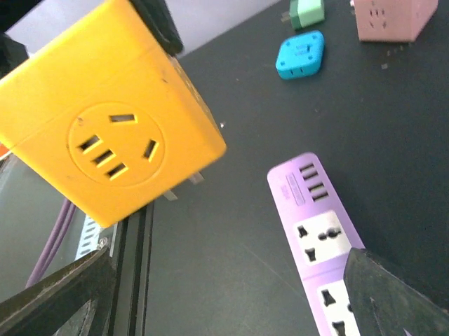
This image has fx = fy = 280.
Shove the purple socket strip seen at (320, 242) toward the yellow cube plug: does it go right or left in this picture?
left

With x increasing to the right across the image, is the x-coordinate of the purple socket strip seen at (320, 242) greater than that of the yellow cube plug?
yes

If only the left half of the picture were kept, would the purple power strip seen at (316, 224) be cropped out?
yes

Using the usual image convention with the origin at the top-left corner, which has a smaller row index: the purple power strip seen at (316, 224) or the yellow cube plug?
the yellow cube plug

